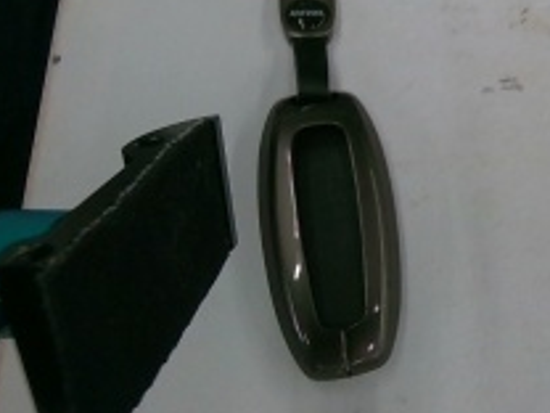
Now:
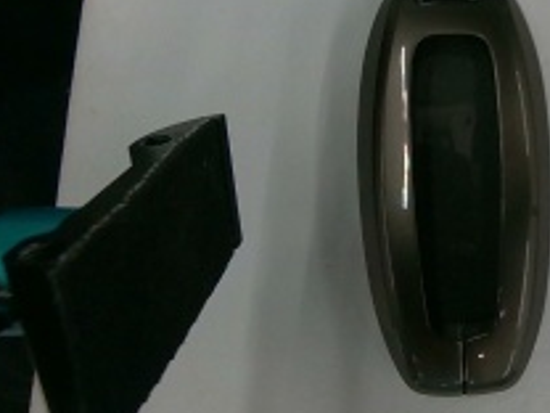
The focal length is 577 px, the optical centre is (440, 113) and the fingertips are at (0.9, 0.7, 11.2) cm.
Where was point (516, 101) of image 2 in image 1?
[365, 165]
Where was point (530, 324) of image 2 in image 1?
[391, 314]
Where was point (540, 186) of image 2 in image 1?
[388, 218]
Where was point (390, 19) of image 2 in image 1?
[275, 120]
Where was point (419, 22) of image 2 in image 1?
[295, 119]
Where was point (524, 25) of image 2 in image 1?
[368, 117]
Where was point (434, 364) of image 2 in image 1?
[327, 354]
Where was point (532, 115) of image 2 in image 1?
[377, 173]
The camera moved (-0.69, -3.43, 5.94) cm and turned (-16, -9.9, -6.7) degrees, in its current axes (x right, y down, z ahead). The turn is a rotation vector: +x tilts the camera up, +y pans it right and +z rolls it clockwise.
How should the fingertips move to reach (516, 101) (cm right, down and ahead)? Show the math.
Match in image 1: (365, 165)
Lens distortion: small
With the camera's turn undone = (365, 165) rotated by (16, 9.9, 6.7) degrees = (469, -1)
Disparity in y = -1 - 101 = -102 px
Pixels from centre = -1 - 113 = -114 px
Depth = (focal length * move down - pixels from centre * move ahead) / disparity = (577 * (-3.43) - (-114) * 5.94) / (-102) = (-1979.11 - (-677.16)) / (-102) = -1301.95 / (-102) = 12.8 cm
Right of the camera = (x - centre x) * depth / focal length = (516 - 440) * 12.8 / 577 = 1.7 cm
Down from the camera = (y - centre y) * depth / focal length = (101 - 113) * 12.8 / 577 = -0.3 cm
From the fingertips = (right, down, depth) - fingertips = (1.7, -0.3, 12.8) - (0.9, 0.7, 11.2) = (0.8, -1.0, 1.6) cm
Between the fingers? no
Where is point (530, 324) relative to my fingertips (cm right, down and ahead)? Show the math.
Match in image 1: (391, 314)
Lens distortion: small
With the camera's turn undone = (391, 314) rotated by (16, 9.9, 6.7) degrees = (479, 144)
Disparity in y = 144 - 324 = -180 px
Pixels from centre = 144 - 113 = 31 px
Depth = (focal length * move down - pixels from centre * move ahead) / disparity = (577 * (-3.43) - 31 * 5.94) / (-180) = (-1979.11 - 184.14) / (-180) = -2163.25 / (-180) = 12.0 cm
Right of the camera = (x - centre x) * depth / focal length = (530 - 440) * 12.0 / 577 = 1.9 cm
Down from the camera = (y - centre y) * depth / focal length = (324 - 113) * 12.0 / 577 = 4.4 cm
From the fingertips = (right, down, depth) - fingertips = (1.9, 4.4, 12.0) - (0.9, 0.7, 11.2) = (1.0, 3.7, 0.8) cm
Between the fingers? no
